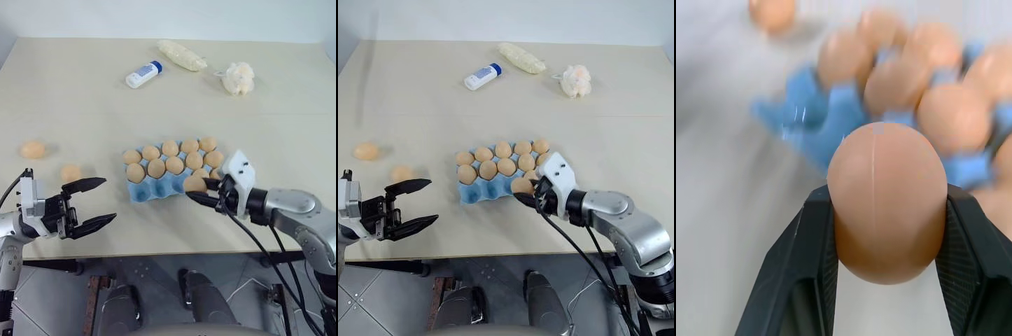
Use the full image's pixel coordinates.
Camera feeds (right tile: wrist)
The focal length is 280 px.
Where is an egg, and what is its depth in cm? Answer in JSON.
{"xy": [887, 199], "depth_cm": 7.1}
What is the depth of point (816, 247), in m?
0.061
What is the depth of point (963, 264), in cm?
6.4
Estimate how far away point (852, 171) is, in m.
0.073
